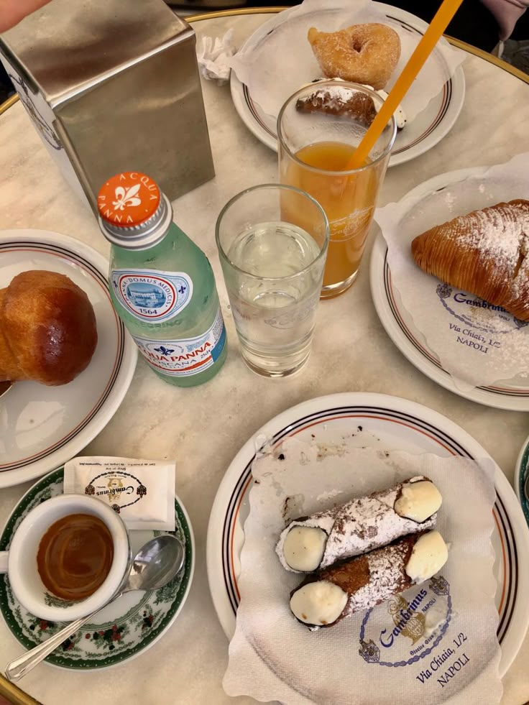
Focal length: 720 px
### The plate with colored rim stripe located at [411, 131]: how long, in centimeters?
It measures roughly 17.9 cm.

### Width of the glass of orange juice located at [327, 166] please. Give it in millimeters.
It's about 69 mm across.

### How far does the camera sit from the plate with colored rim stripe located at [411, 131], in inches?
21.7 in.

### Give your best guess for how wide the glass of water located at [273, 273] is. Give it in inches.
About 2.3 in.

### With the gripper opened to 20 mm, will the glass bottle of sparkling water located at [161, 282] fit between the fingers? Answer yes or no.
No

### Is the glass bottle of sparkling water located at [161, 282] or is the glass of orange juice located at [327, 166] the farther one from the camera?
The more distant is the glass of orange juice.

